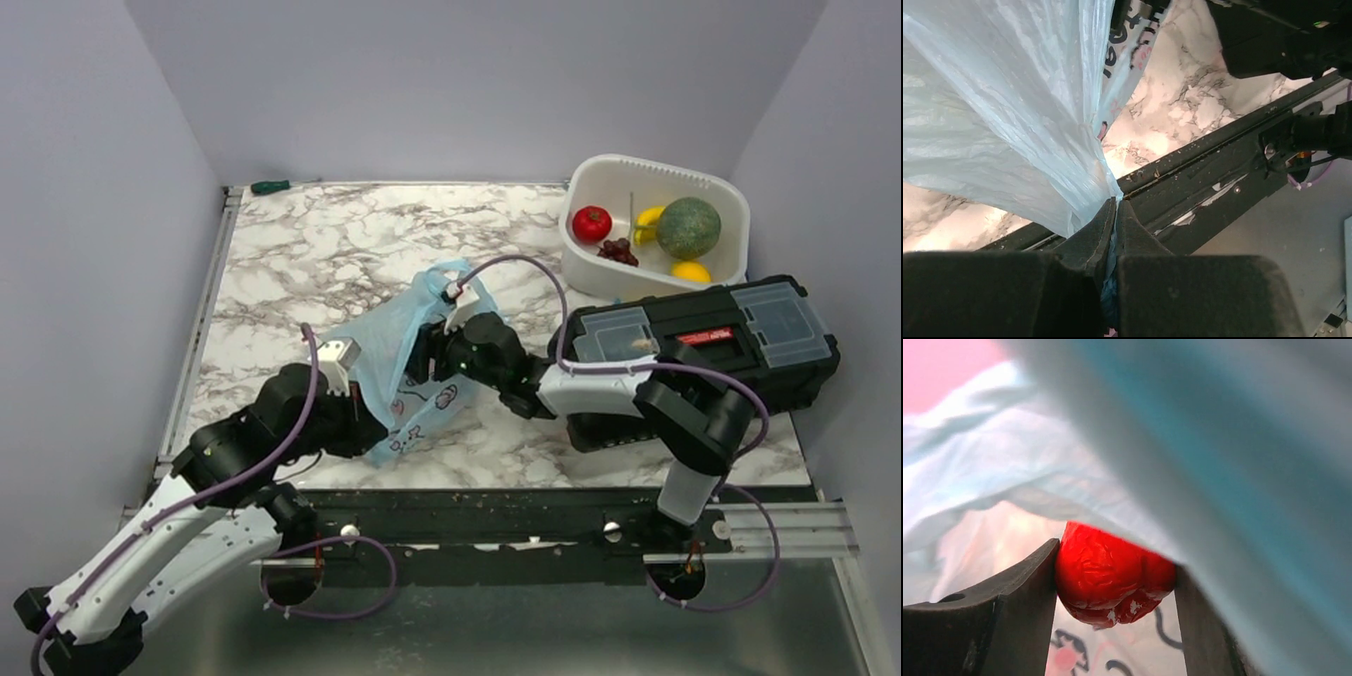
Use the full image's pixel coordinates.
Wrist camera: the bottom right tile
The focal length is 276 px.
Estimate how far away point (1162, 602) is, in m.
0.229
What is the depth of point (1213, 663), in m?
0.073
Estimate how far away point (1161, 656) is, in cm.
21.8
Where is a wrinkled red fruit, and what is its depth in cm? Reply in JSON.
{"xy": [1106, 581], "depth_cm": 12.0}
